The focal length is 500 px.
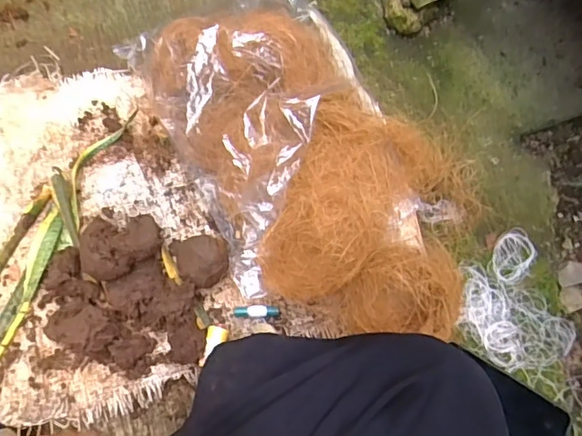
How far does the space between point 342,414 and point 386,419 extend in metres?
0.046

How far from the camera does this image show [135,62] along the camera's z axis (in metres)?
0.743

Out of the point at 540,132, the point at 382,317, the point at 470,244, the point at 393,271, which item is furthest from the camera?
the point at 540,132

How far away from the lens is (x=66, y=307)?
0.642 meters

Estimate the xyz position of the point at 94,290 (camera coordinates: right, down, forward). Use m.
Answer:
(-0.260, 0.095, 0.655)

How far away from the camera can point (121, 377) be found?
632 millimetres

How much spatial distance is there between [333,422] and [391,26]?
644 millimetres

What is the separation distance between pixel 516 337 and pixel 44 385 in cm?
60.7

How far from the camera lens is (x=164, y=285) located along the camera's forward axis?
0.651 meters

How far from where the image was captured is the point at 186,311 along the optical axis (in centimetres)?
63.7

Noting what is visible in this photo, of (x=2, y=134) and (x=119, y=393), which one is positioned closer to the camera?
(x=119, y=393)

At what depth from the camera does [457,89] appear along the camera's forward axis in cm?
79.6

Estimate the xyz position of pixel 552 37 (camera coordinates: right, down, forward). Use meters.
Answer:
(0.432, -0.299, 0.826)

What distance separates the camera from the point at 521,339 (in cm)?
66.8

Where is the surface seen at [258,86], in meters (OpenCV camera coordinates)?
(-0.044, -0.180, 0.673)

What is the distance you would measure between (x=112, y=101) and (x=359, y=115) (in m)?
0.392

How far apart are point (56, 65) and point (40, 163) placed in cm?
17.7

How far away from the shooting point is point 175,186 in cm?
73.1

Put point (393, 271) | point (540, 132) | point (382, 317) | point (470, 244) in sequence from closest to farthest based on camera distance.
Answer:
point (393, 271)
point (382, 317)
point (470, 244)
point (540, 132)

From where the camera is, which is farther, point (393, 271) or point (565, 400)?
point (565, 400)

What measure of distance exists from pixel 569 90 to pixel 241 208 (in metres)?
0.555

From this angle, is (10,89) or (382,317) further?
(10,89)

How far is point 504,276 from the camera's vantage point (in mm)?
702
